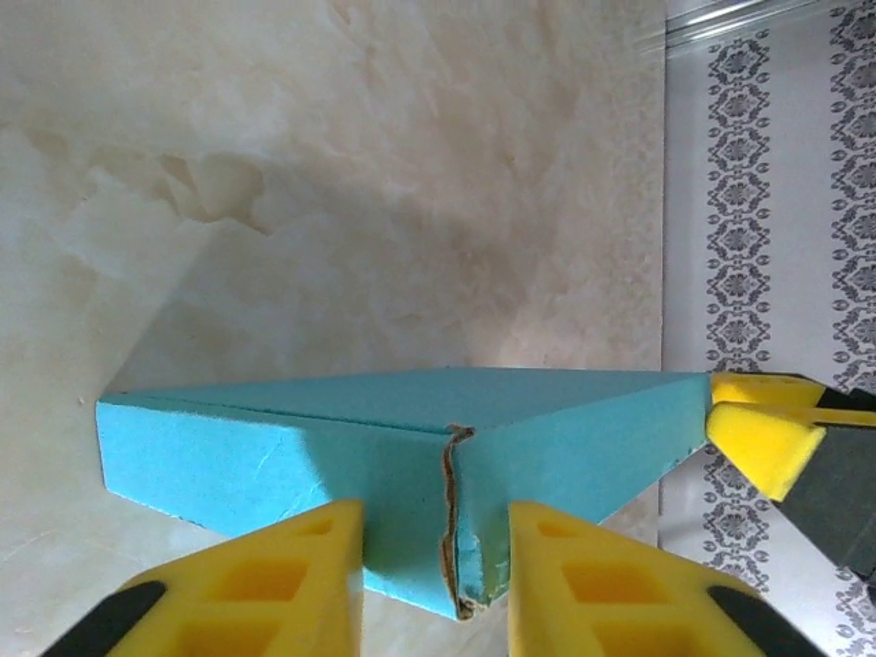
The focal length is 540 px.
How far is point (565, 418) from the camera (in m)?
0.11
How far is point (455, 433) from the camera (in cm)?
8.7
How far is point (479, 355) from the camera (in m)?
0.33
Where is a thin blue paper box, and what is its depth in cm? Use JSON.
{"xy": [435, 448], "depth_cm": 8.4}
